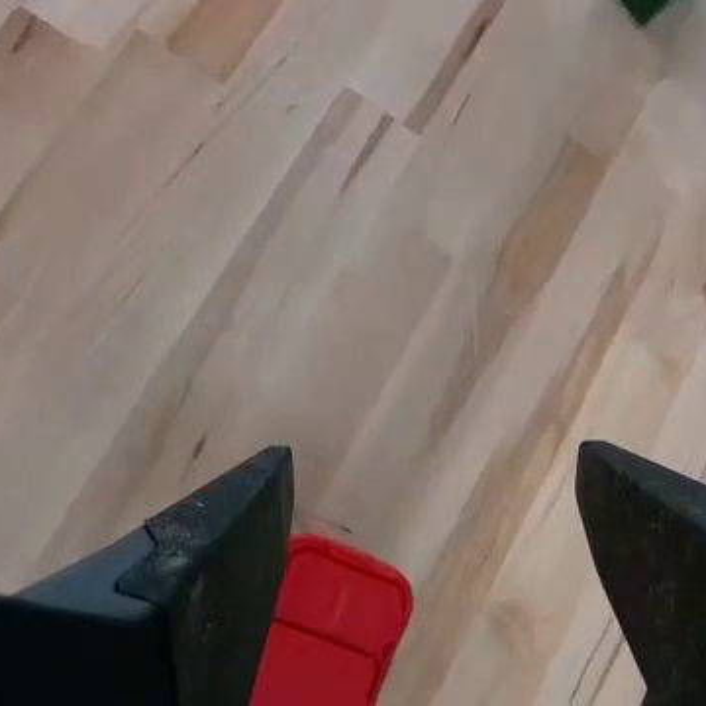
- how far in front of the tool tip is the red square tin at x=334, y=618, along the approach
(in metres) Round it. Answer in JSON.
- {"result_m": 0.06}
- Does the red square tin at x=334, y=618 appear on the right-hand side relative to the gripper? Answer in JSON.
- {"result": false}
- Find how much the red square tin at x=334, y=618 is above or below the end effector axis, per the wrist camera. (in metres) Round it. Answer in JSON. Use signs: + is up.
- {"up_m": -0.09}
